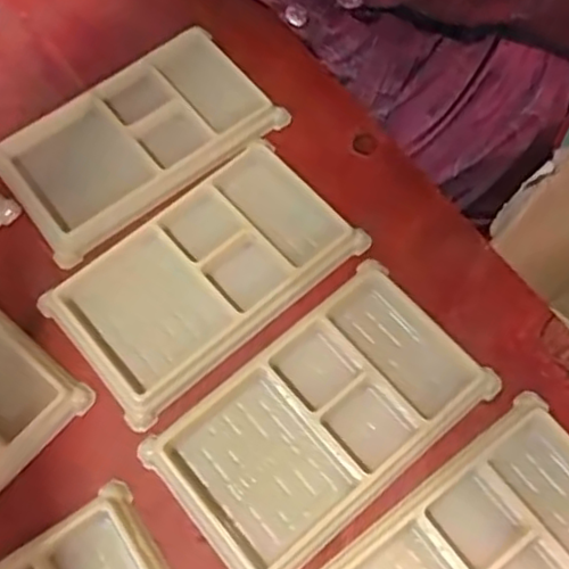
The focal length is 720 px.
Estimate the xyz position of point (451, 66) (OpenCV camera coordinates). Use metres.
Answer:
(0.091, -0.119, 0.396)

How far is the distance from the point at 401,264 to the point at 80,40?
0.704ft

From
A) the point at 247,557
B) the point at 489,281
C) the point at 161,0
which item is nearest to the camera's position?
the point at 247,557

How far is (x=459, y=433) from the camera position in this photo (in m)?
0.31

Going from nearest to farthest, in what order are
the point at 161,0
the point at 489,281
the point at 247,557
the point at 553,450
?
the point at 247,557, the point at 553,450, the point at 489,281, the point at 161,0

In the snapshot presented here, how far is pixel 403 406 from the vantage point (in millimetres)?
308

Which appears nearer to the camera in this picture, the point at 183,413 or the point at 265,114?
the point at 183,413

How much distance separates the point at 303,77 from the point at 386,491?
0.719 ft

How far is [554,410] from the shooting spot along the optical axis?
315 mm

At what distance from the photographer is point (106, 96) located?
370 mm

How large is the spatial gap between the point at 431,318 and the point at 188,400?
0.12 meters

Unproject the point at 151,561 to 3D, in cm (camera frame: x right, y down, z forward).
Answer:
(-5.2, 10.9, 28.0)

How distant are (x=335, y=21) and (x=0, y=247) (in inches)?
8.21

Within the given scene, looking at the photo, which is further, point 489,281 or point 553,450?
point 489,281

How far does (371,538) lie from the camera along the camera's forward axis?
0.953ft

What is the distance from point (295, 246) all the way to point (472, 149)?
0.16 metres

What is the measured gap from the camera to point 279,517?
29.4cm

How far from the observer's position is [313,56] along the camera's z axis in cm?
39.9

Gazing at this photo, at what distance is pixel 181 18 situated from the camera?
0.39 meters

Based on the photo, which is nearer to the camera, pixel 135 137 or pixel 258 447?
pixel 258 447

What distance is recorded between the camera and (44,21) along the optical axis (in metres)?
0.39

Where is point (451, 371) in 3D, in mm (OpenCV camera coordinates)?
(72, 37, 315)
